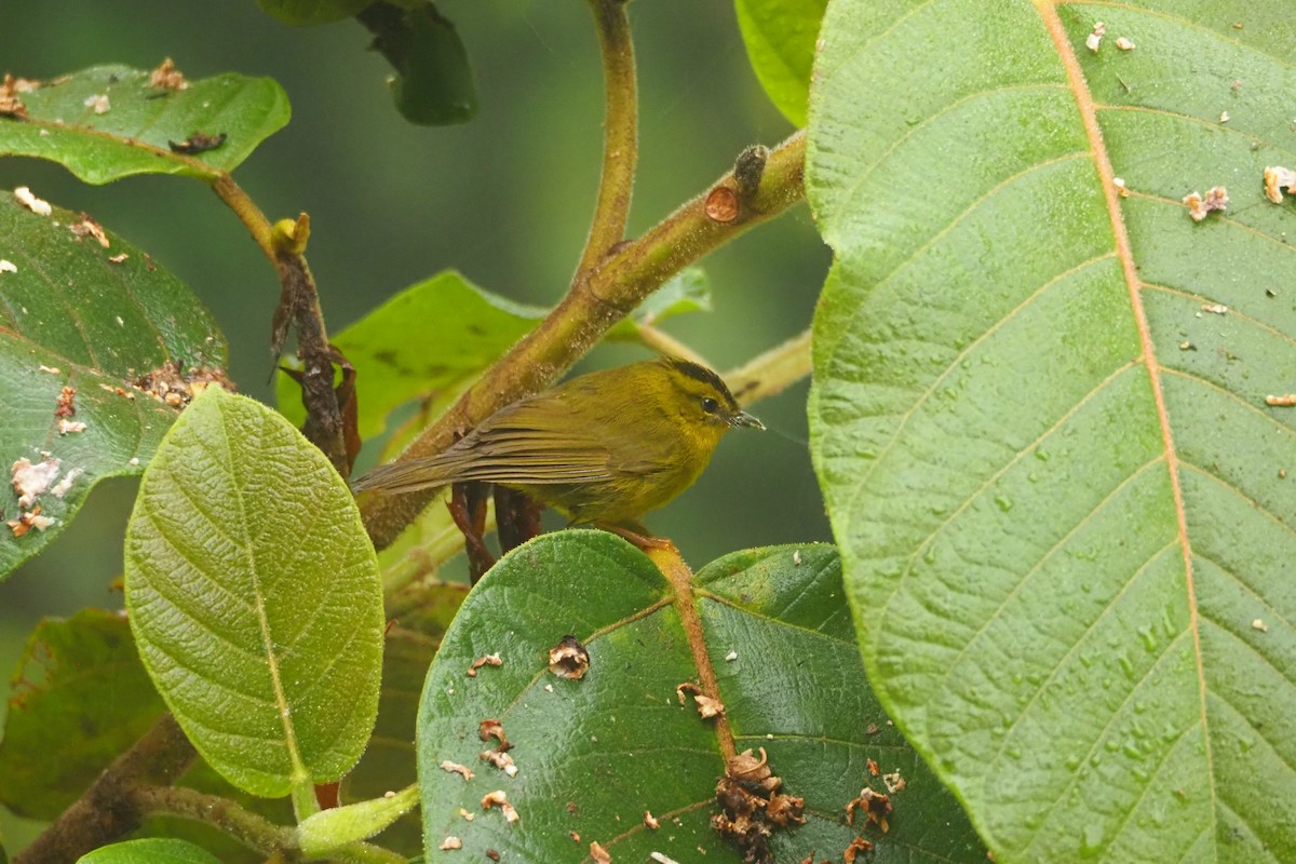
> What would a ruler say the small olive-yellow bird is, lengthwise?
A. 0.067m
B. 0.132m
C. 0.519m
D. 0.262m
B
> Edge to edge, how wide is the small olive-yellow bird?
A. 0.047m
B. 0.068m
A
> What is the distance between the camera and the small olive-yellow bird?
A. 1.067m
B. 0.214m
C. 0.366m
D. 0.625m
D
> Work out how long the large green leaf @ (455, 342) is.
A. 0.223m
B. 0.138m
B
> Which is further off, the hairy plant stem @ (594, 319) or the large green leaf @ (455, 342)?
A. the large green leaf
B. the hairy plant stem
A
